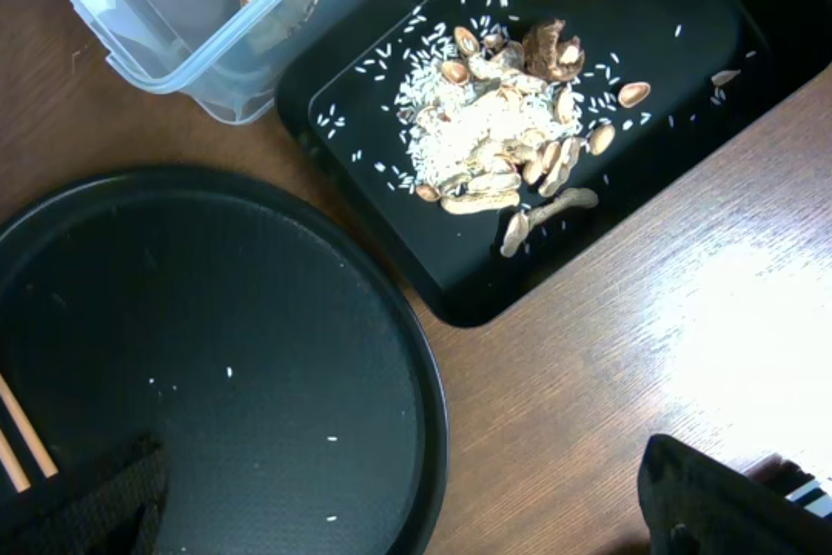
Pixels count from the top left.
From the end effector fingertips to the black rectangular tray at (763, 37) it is 34.7 cm.
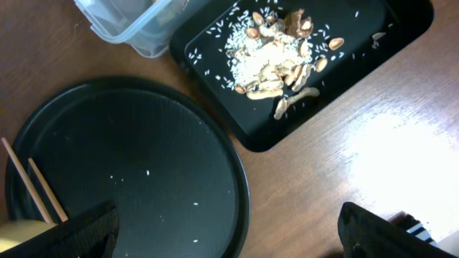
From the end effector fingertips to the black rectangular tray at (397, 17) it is 34.7 cm.
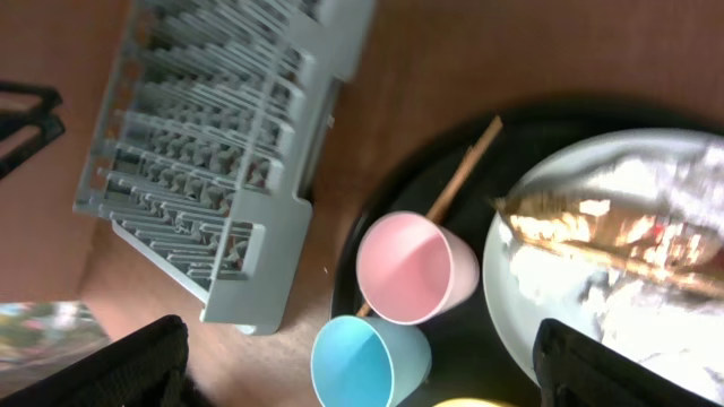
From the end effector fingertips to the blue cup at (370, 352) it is 24.5 cm.
